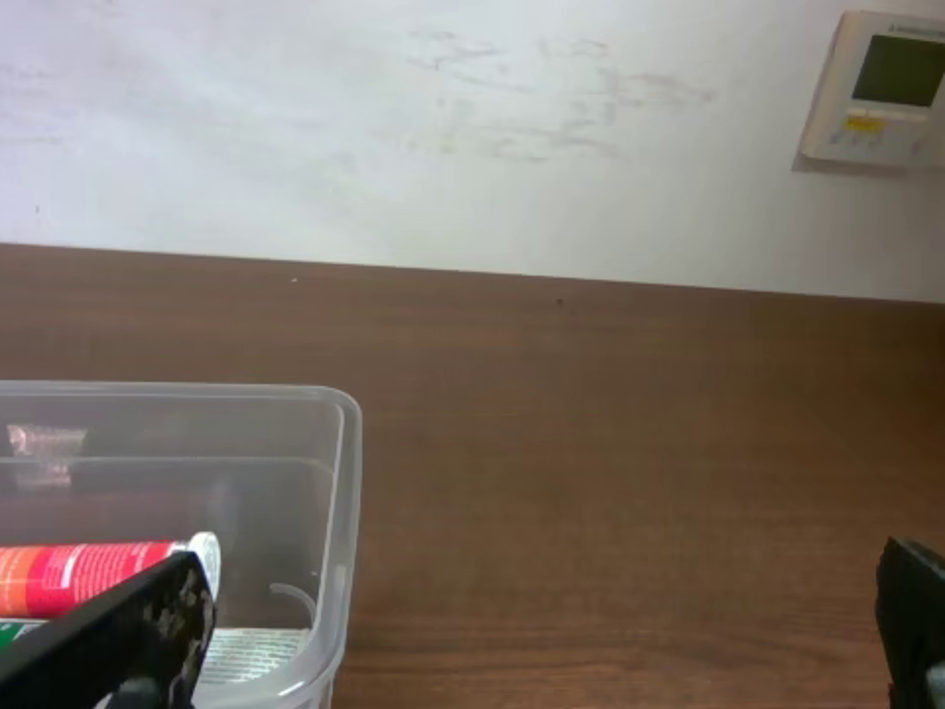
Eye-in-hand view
the container at (34, 461) distance from viewpoint (centimeters) = 26.5
the container at (34, 461) lateral offset from jaws (centimeters) = left: 20.2
